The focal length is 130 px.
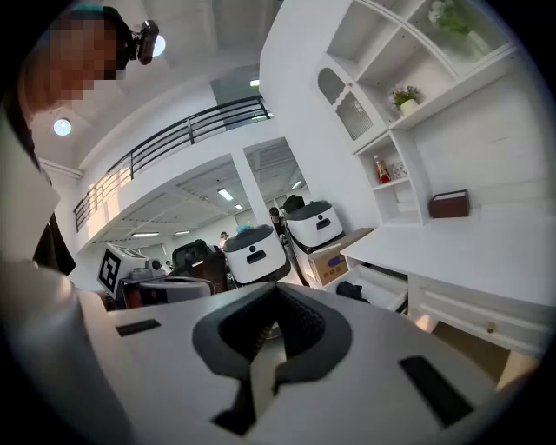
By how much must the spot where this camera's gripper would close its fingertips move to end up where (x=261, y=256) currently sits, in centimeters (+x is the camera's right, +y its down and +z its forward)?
(-14.5, 26.3, 97.5)

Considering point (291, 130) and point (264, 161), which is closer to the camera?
point (291, 130)

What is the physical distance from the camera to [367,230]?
1.029m

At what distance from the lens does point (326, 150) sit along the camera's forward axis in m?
1.303

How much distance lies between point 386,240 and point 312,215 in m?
0.776

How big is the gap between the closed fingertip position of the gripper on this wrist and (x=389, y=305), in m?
0.616

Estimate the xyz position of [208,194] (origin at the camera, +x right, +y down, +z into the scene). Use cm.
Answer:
(-203.8, -73.7, 351.3)

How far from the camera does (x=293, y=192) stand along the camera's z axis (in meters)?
4.414

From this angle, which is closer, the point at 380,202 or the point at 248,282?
the point at 380,202

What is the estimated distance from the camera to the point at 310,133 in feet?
4.606

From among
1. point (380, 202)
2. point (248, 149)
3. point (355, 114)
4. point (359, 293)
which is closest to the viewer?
point (359, 293)

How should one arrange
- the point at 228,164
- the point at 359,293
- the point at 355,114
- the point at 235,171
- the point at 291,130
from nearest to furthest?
1. the point at 359,293
2. the point at 355,114
3. the point at 291,130
4. the point at 228,164
5. the point at 235,171

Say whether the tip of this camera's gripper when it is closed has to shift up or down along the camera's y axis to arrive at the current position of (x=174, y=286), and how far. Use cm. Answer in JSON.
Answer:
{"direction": "down", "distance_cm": 3.8}

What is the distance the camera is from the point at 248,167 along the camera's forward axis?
1977 millimetres

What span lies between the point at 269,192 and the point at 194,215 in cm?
283.5

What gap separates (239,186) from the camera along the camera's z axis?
3888 mm

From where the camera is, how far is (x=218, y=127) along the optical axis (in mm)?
2108

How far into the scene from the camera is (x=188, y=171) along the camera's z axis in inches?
72.17

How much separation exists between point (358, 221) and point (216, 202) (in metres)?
4.064

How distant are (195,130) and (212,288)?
3.063 m

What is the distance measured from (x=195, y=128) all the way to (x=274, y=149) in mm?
1717

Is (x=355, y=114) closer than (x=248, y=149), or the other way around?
(x=355, y=114)

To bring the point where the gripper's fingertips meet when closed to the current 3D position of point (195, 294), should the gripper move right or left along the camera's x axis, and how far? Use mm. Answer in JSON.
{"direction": "left", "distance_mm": 110}

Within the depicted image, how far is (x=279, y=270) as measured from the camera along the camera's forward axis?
1102 millimetres

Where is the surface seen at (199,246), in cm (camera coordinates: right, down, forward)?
(-66.1, 22.3, 98.0)

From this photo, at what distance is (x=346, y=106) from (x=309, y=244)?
3.787 ft

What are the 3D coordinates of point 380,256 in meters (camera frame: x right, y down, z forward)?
(0.411, 0.152, 0.446)
